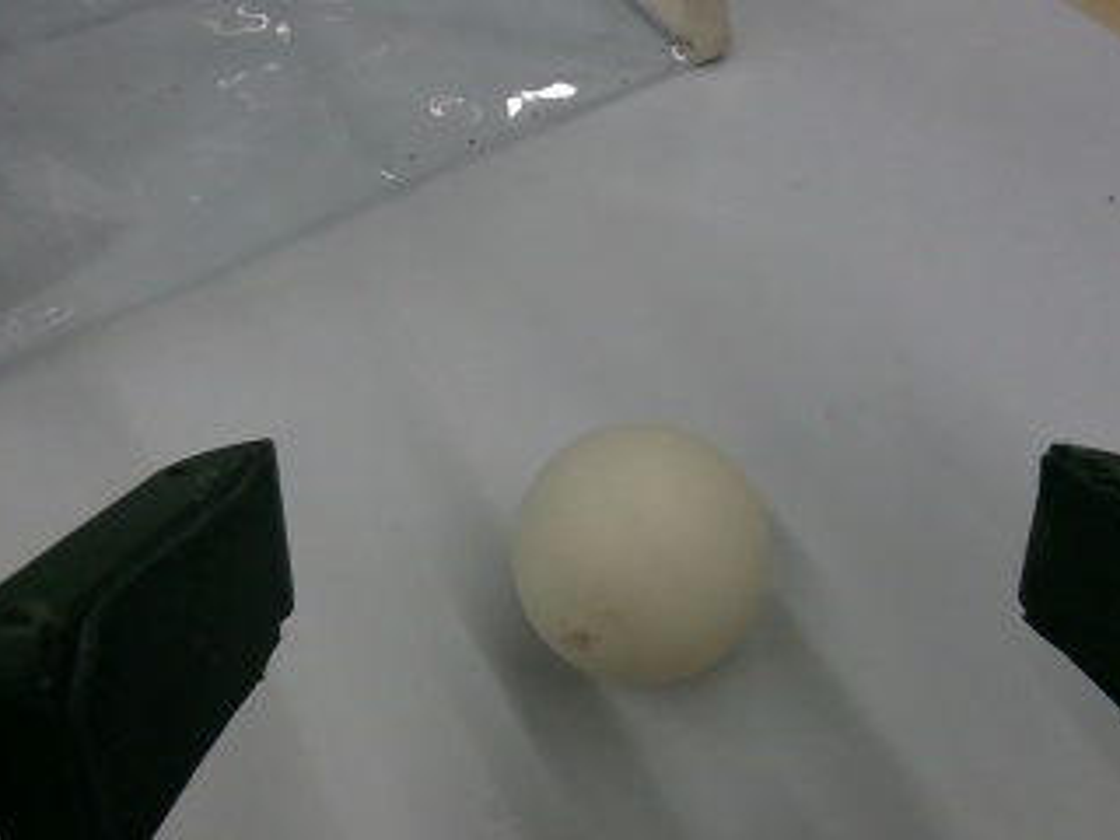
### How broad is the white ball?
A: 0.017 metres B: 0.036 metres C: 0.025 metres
B

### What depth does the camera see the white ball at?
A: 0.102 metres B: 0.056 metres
A

